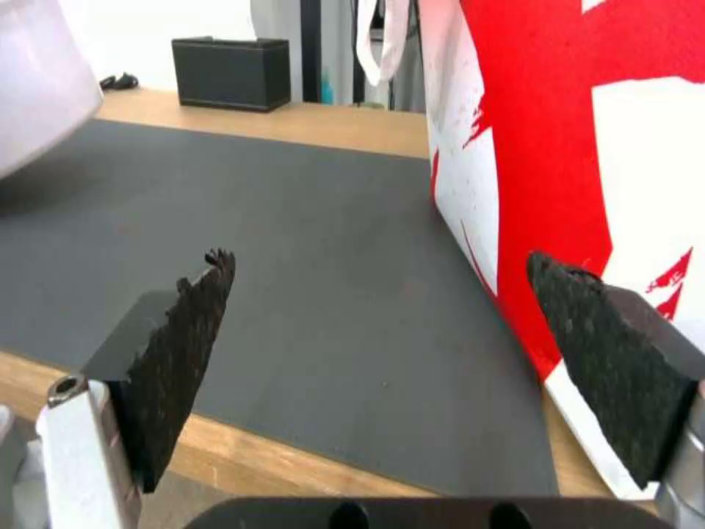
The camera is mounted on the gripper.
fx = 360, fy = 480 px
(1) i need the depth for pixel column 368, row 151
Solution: 54.4 cm
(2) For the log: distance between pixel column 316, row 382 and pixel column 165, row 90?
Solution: 86.0 cm
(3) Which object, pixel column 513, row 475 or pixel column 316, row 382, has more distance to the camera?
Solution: pixel column 316, row 382
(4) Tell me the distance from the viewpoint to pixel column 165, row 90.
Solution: 86.3 cm
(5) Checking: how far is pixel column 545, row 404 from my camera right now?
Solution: 21.3 cm
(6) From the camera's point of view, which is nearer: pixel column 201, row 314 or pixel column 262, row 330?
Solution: pixel column 201, row 314
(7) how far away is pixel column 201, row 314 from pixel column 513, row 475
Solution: 16.1 cm
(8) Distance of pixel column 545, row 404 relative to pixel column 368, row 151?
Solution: 39.4 cm
